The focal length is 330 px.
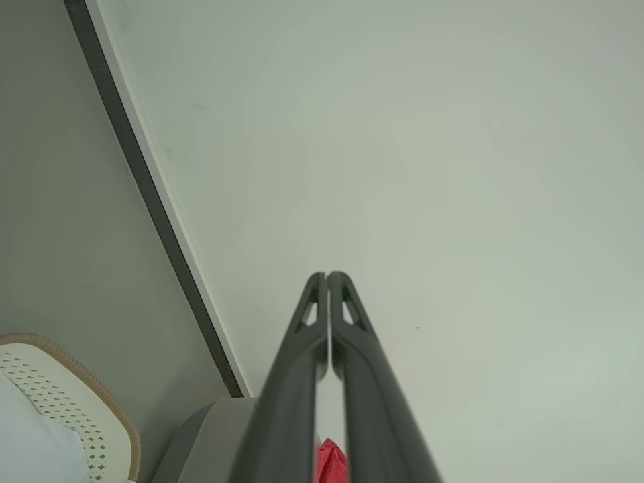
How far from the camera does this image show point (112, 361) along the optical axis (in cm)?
59.9

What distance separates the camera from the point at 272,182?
2.344ft

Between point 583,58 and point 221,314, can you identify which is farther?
point 221,314

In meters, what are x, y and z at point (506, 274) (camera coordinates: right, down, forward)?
(0.430, 0.077, 0.751)

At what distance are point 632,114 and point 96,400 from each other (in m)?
0.999

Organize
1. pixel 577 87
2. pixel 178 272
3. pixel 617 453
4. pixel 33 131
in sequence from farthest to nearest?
pixel 617 453
pixel 178 272
pixel 577 87
pixel 33 131

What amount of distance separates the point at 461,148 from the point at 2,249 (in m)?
0.777

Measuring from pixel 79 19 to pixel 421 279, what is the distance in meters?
0.878

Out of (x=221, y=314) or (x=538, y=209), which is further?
(x=221, y=314)

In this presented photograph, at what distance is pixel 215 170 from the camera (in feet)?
2.341

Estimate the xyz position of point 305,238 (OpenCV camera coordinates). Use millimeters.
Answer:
(-36, -7, 763)

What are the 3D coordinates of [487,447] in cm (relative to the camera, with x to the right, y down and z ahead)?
(53.4, 66.4, 100.2)

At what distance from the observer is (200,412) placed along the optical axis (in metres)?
0.761

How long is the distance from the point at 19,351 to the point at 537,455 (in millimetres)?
1347

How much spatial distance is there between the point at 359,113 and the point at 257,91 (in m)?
0.201

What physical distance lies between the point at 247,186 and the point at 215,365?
55.7 cm

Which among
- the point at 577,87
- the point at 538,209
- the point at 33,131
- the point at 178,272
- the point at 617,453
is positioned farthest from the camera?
the point at 617,453

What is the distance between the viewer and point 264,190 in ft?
2.372

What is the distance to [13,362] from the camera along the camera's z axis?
354 millimetres

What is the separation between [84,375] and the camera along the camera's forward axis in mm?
386

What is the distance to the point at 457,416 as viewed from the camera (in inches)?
37.71

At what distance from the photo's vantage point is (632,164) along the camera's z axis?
62.0 cm

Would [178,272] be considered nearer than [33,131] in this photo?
No
